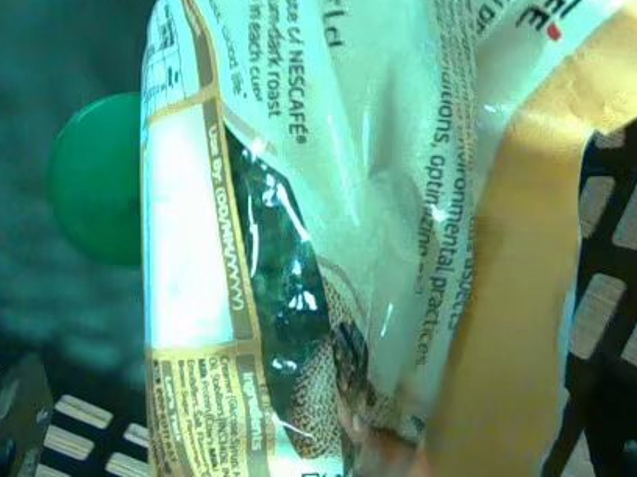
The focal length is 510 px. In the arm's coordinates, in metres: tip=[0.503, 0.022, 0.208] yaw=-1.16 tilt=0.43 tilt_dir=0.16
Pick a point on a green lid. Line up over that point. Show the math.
Green lid: pixel (94, 172)
Spot straight below the gripper: (286, 253)
Error right in the picture ≈ -0.072 m
Error up in the picture ≈ 0.041 m
Picture right, in the arm's axes = (cos(yaw), sin(yaw)) = (cos(-1.16), sin(-1.16)) = (0.399, -0.917)
Picture up, in the arm's axes = (-sin(yaw), cos(yaw)) = (0.917, 0.399)
Move = error right × picture right + error up × picture up = -0.072 × (0.399, -0.917) + 0.041 × (0.917, 0.399) = (0.009, 0.082) m
New position = tip + move = (0.503, 0.022) + (0.009, 0.082) = (0.512, 0.104) m
Distance to move = √(0.009² + 0.082²) = 0.082 m
Lined up before moving (within 0.02 m)? 0.082 ≥ 0.02, so no
